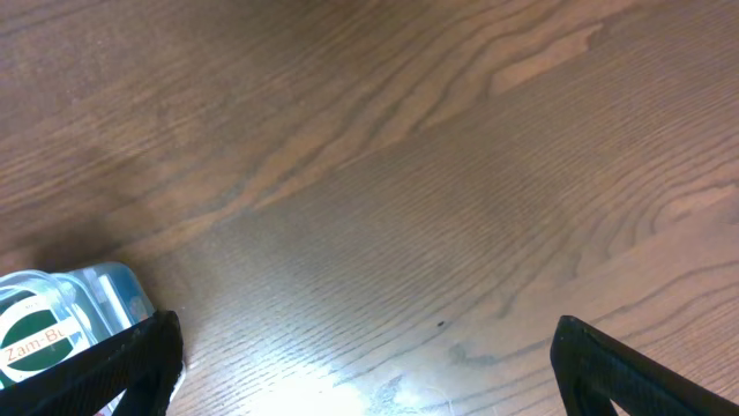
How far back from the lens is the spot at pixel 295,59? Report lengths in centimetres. around 30.1 centimetres
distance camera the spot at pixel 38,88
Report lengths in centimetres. around 27.9 centimetres
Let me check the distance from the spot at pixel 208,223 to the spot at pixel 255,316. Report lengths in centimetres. around 8.4 centimetres
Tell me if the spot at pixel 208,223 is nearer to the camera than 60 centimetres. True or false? true
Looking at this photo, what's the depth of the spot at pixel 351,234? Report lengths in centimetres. around 31.1 centimetres
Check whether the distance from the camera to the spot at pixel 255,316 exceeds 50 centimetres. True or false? false
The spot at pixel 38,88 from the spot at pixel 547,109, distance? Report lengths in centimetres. around 40.9 centimetres
